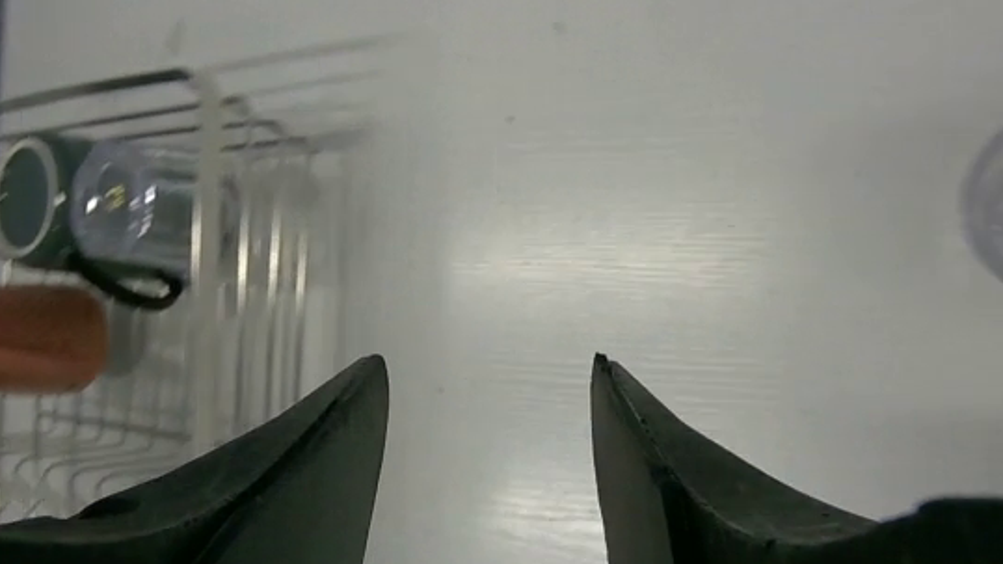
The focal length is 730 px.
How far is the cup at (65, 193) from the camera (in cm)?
43.0
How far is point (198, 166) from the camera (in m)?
0.399
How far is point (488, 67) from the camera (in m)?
0.411
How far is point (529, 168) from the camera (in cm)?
39.5
